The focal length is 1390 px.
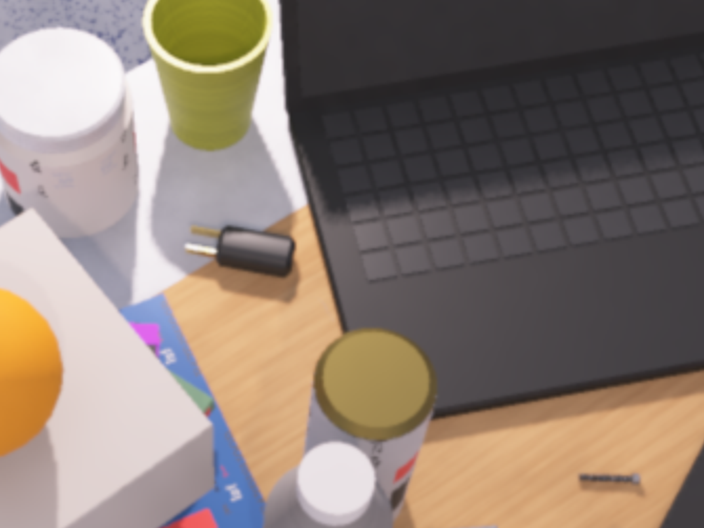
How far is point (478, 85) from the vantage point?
0.83 meters

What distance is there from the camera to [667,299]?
0.77 meters

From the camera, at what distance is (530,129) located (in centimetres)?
81.7

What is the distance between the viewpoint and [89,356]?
0.61 m

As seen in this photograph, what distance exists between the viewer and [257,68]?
0.76 m

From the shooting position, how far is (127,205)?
77.4 cm

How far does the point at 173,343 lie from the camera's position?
73.0cm
